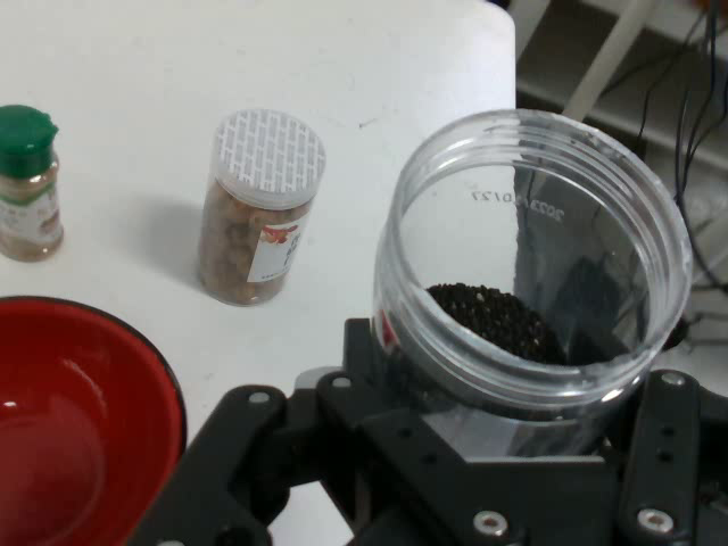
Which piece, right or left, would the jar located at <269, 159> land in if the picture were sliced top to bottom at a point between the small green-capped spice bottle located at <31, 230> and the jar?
right

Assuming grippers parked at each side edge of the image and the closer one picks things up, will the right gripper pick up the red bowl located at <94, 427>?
no

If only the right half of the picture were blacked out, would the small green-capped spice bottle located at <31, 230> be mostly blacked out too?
no

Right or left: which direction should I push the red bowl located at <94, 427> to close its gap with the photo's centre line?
right

